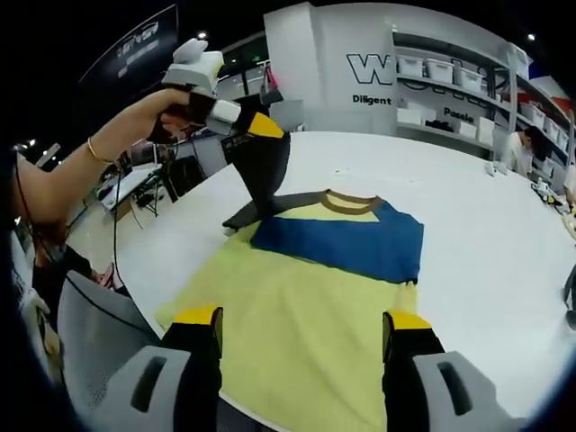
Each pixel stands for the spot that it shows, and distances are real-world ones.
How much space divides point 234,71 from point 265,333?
13.869 ft

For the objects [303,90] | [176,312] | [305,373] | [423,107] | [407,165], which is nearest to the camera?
[305,373]

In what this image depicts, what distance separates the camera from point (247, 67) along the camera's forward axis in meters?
2.58

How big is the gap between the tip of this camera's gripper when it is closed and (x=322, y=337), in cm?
10.9

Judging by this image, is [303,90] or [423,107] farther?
[303,90]

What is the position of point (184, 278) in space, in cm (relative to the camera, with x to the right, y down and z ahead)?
(-21.0, 9.8, 29.6)

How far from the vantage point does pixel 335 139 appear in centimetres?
87.3

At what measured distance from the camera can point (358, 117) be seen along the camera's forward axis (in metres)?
1.01

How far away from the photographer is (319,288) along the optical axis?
0.26 meters

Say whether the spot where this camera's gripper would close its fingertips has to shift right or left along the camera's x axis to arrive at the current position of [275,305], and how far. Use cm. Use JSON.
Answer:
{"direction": "left", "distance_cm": 4.3}

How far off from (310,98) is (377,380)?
8.834 ft

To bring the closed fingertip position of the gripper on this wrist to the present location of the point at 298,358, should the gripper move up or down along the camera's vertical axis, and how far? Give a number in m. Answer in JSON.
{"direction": "down", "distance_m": 0.100}

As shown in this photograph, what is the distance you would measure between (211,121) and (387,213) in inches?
13.79

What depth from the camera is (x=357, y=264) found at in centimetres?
27.6

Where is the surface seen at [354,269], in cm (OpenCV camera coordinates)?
(8.3, 6.6, 27.1)

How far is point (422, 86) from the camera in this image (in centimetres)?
154.9

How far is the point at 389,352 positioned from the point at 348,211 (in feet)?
1.08

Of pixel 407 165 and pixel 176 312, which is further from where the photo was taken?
pixel 407 165

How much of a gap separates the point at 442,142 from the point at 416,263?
8.446 feet

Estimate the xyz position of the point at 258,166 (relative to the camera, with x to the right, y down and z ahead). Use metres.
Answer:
(-0.053, -0.077, 0.238)

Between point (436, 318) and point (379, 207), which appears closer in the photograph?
point (436, 318)

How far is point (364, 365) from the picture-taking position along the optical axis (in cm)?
16.2

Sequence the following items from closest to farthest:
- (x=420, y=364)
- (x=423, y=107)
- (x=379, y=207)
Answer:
(x=420, y=364), (x=379, y=207), (x=423, y=107)

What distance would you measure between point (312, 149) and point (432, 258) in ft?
2.12

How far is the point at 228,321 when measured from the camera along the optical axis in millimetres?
228

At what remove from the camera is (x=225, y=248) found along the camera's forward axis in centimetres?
34.5

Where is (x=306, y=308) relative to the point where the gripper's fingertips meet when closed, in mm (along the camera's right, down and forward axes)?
(-1, 55, 108)
